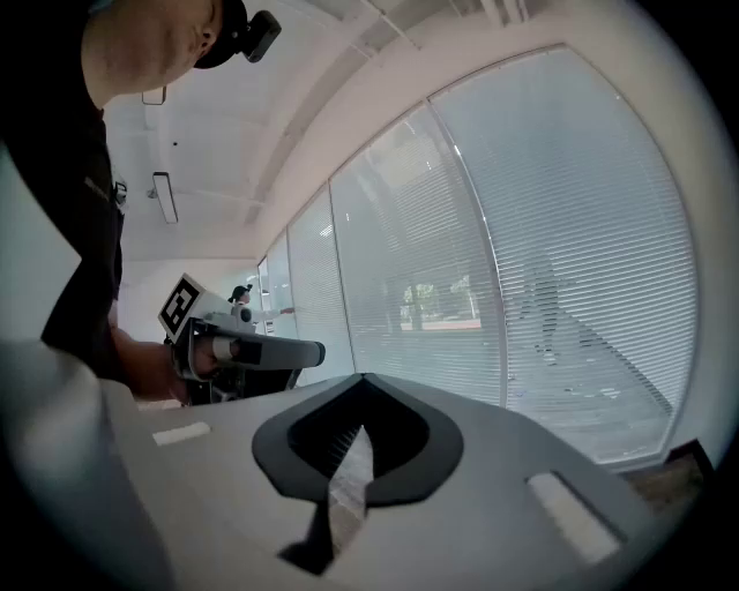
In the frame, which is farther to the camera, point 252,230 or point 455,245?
point 252,230

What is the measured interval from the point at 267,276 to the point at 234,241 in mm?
1312

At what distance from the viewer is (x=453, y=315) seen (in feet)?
2.85

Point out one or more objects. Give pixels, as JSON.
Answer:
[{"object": "oblong ceiling fixture", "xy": [168, 197]}]

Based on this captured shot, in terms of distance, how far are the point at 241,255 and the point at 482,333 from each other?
4.21 metres

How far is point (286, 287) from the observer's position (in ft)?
7.35

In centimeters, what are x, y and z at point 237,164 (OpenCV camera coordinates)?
(-184.3, -177.4, 178.7)

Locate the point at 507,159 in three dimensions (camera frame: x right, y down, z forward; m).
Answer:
(0.656, -0.619, 0.579)

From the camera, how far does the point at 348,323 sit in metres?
1.45

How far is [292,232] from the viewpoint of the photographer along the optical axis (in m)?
2.01

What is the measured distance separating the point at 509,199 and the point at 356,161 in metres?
1.15

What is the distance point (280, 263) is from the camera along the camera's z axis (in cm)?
235.9

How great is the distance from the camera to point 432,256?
924 millimetres

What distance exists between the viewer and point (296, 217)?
1.94 metres

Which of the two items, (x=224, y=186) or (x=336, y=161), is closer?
(x=336, y=161)

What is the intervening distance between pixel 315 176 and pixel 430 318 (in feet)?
5.69

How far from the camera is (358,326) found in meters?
1.37
